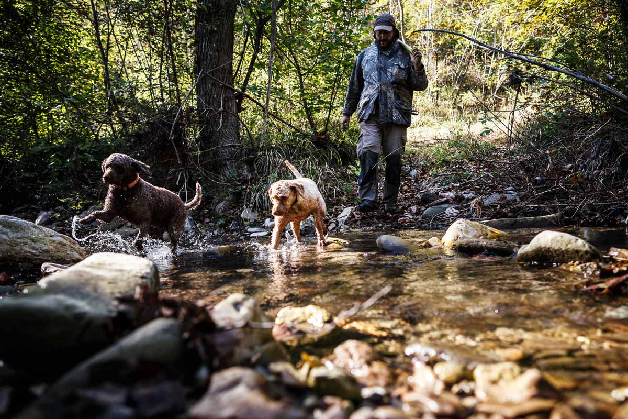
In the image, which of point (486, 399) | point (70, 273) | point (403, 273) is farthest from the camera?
point (403, 273)

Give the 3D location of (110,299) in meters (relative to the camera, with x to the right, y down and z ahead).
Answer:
(-1.04, 0.46, 1.97)

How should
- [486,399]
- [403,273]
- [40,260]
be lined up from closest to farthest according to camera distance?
[486,399]
[403,273]
[40,260]

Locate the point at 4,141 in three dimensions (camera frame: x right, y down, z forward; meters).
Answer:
(-6.44, -1.41, 8.04)

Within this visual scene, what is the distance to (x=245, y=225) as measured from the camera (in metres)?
7.54

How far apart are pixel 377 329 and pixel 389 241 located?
2.39 metres

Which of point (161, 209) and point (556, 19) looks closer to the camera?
point (161, 209)

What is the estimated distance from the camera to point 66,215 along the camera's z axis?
8.17m

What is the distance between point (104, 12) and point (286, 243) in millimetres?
7357

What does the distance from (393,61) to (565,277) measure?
500 cm

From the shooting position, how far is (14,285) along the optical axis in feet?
11.9

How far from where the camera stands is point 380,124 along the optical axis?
7012mm

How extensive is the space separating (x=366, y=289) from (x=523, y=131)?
18.1ft

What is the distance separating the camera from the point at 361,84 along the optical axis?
23.7 ft

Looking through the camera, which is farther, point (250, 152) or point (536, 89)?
point (250, 152)

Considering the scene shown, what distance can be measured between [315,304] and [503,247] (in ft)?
7.30

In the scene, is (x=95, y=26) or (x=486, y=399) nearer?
(x=486, y=399)

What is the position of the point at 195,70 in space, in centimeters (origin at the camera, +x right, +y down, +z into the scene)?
(-255, -299, 830)

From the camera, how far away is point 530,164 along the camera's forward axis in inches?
227

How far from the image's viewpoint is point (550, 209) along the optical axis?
18.4 feet

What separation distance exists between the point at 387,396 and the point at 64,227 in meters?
8.10

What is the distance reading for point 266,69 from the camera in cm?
919

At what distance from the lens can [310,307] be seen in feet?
8.23
